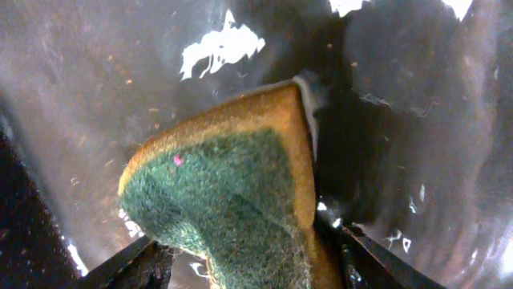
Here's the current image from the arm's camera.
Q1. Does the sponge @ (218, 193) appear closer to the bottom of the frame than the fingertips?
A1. No.

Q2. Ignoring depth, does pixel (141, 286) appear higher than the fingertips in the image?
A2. No.

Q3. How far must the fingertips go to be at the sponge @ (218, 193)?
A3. About 37 millimetres.

